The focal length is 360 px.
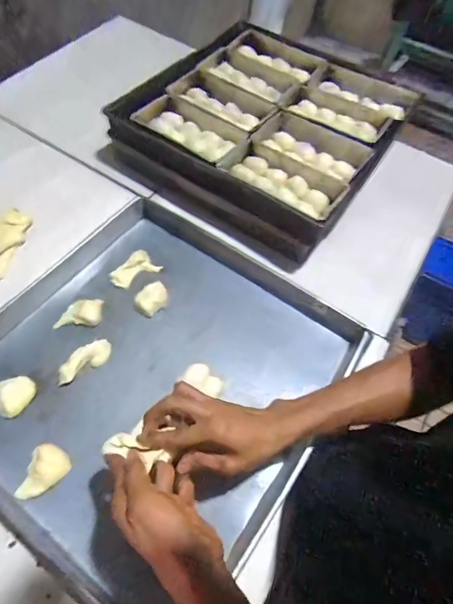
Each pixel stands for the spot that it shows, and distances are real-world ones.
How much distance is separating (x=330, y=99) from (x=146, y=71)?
71.1 cm

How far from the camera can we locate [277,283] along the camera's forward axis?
0.582 metres

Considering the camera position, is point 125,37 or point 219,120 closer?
point 219,120

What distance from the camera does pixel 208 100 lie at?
2.408 feet

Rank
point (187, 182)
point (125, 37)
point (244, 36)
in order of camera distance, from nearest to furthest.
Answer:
point (187, 182) → point (244, 36) → point (125, 37)

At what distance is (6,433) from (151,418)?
24.0cm

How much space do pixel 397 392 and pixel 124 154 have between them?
24.41 inches

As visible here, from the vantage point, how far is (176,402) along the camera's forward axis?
1.238 feet

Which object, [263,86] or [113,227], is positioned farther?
[263,86]

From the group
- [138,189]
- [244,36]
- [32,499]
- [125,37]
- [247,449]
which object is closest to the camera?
[247,449]

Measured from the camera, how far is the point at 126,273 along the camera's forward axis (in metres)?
0.603

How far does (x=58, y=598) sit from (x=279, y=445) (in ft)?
1.022

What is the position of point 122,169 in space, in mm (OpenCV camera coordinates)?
(-208, -266, 723)

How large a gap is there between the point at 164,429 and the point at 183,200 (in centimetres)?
45.1

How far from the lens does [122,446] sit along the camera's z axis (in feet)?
1.194

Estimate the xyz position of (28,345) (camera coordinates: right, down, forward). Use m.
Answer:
(-0.295, 0.065, 0.532)

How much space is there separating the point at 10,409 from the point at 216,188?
0.461m

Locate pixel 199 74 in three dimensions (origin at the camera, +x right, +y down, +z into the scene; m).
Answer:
(-0.056, -0.472, 0.750)

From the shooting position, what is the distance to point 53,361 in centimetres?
52.0

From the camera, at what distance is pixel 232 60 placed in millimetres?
878

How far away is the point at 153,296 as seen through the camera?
22.77 inches

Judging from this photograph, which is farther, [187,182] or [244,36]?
[244,36]

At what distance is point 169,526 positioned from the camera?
26.2cm
